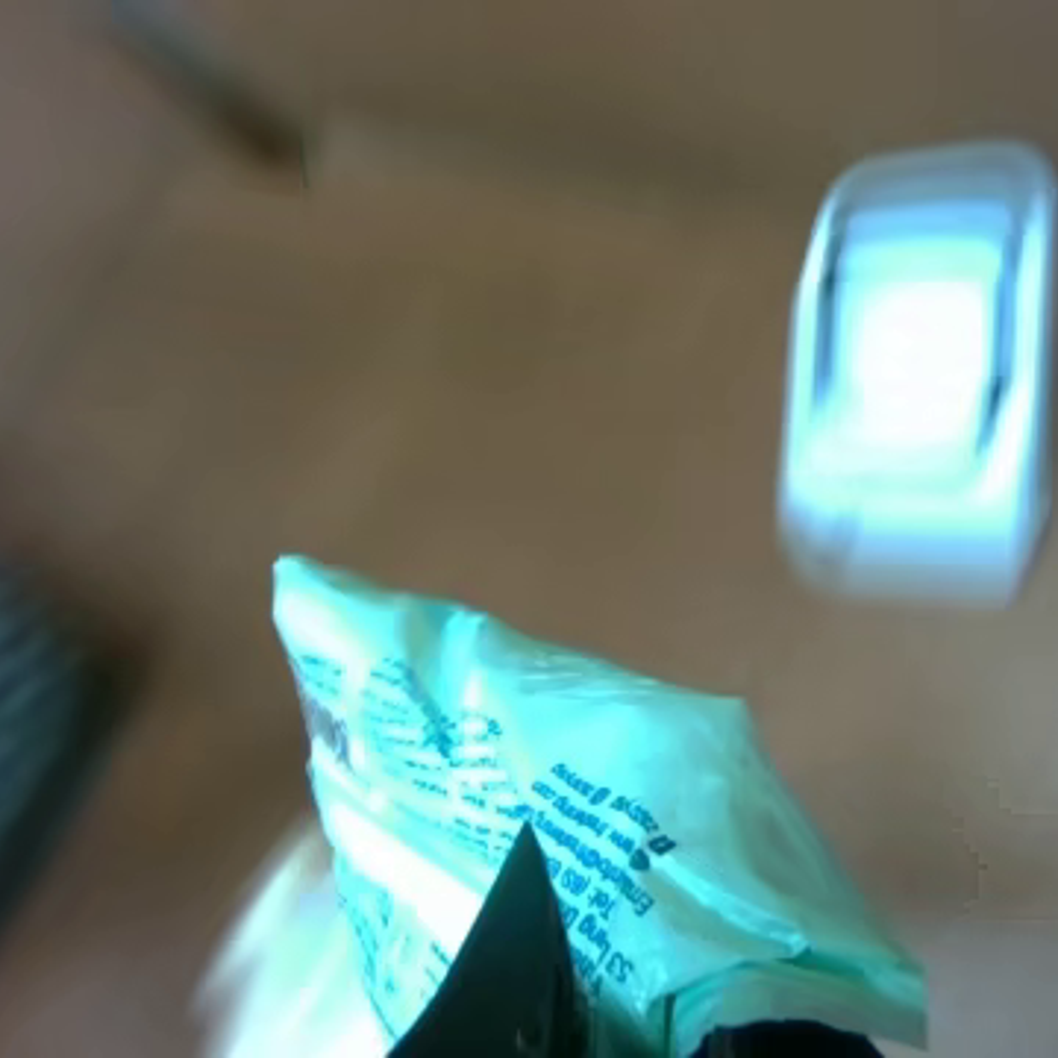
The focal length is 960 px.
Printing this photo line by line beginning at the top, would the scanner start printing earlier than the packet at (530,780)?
yes
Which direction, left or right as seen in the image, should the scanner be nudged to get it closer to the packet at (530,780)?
left
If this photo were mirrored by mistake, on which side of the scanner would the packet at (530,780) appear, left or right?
right
